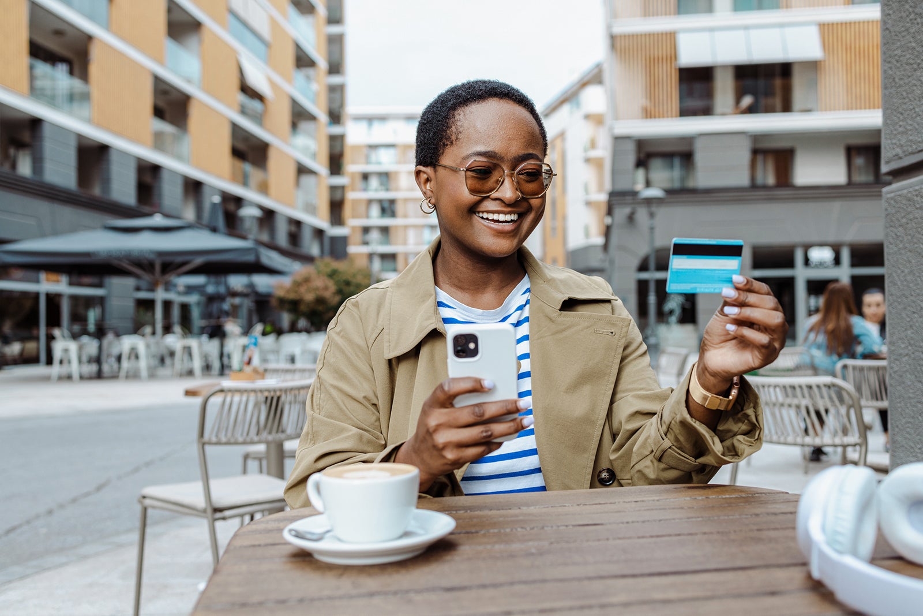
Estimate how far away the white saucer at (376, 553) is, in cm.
93.4
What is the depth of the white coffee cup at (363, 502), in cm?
93.8
